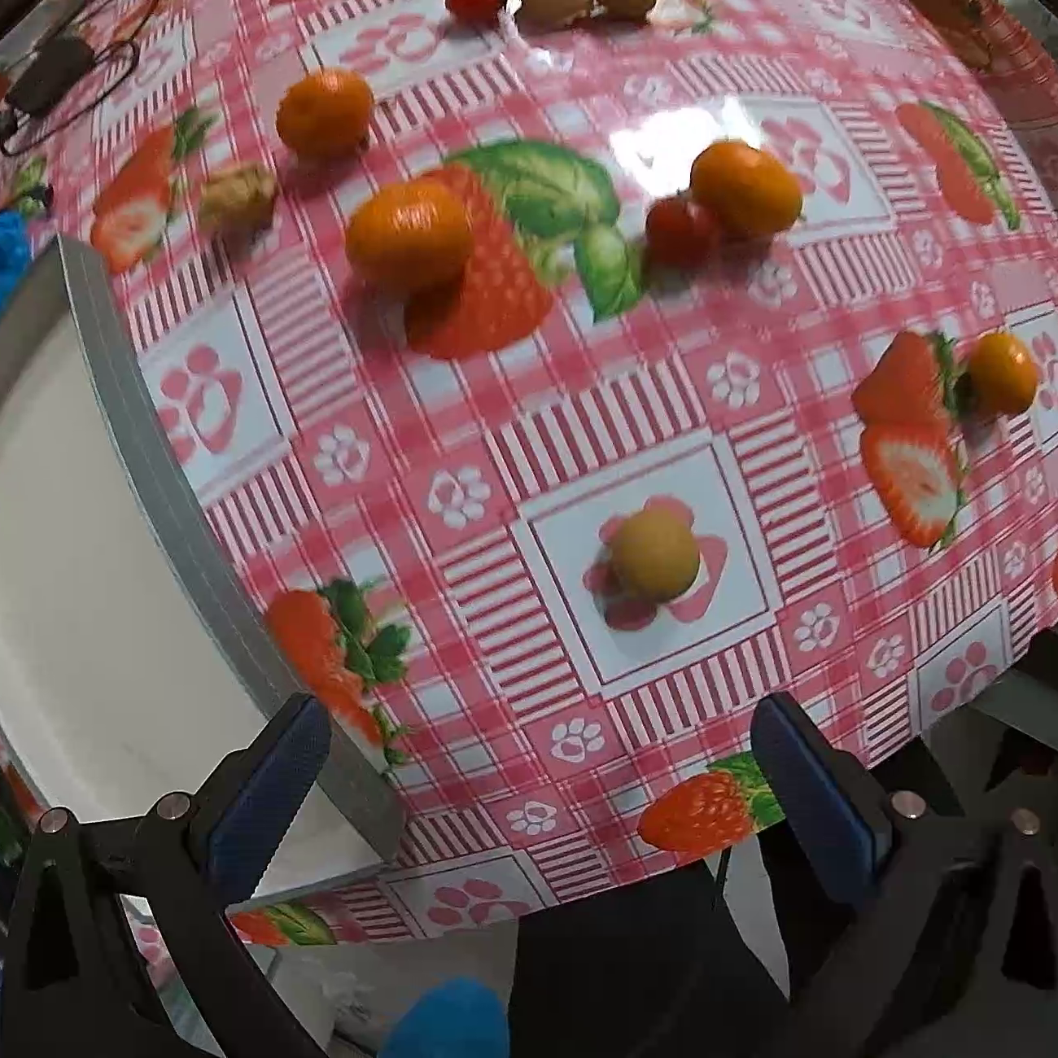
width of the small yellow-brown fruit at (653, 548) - 1.0 inches
